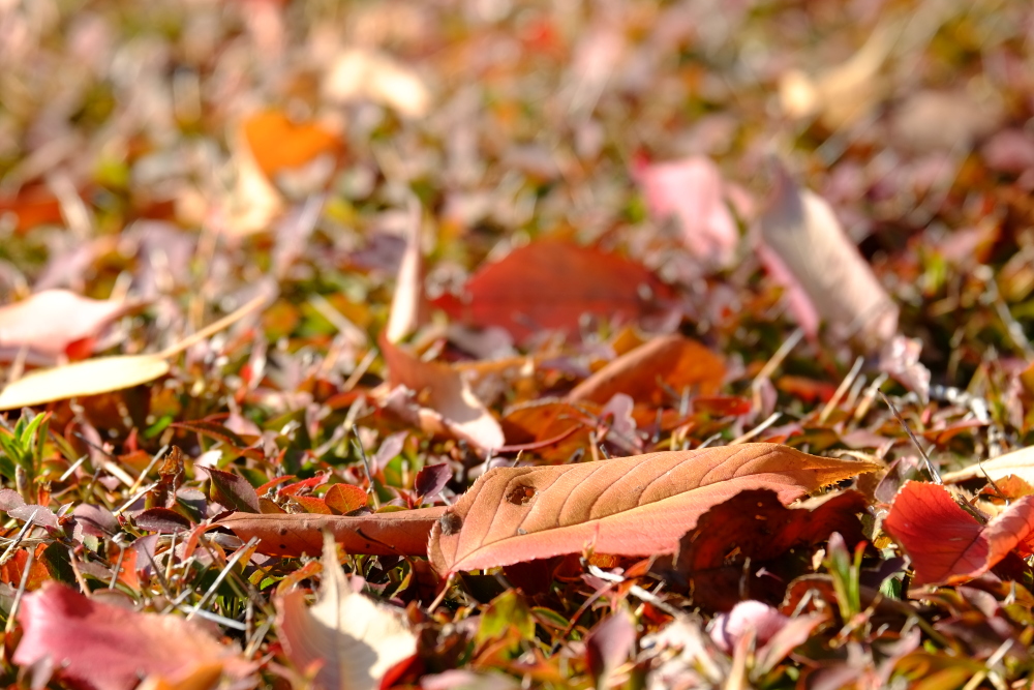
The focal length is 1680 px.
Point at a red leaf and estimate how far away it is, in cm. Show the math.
Location: (555, 289)
Edges: (435, 301), (665, 285)
Apparent size = sqrt((665 - 435)**2 + (301 - 285)**2) = 231 px
True size ~ 5.7 cm
Distance = focal length * true size / apparent size = 1680 * 5.7 / 231 = 41.5 cm
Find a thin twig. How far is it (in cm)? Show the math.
Location: (914, 441)
Edges: (882, 391), (941, 483)
Apparent size = sqrt((941 - 882)**2 + (483 - 391)**2) = 109 px
True size ~ 2.1 cm
Distance = focal length * true size / apparent size = 1680 * 2.1 / 109 = 32.4 cm
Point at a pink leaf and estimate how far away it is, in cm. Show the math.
Location: (693, 206)
Edges: (661, 163), (732, 258)
Apparent size = sqrt((732 - 661)**2 + (258 - 163)**2) = 119 px
True size ~ 3.4 cm
Distance = focal length * true size / apparent size = 1680 * 3.4 / 119 = 48.0 cm
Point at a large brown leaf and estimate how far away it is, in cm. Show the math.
Location: (614, 502)
Edges: (431, 536), (875, 465)
Apparent size = sqrt((875 - 431)**2 + (536 - 465)**2) = 450 px
True size ~ 8.3 cm
Distance = focal length * true size / apparent size = 1680 * 8.3 / 450 = 31.0 cm
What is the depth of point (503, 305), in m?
0.413
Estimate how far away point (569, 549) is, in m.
0.306
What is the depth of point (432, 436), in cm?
36.3
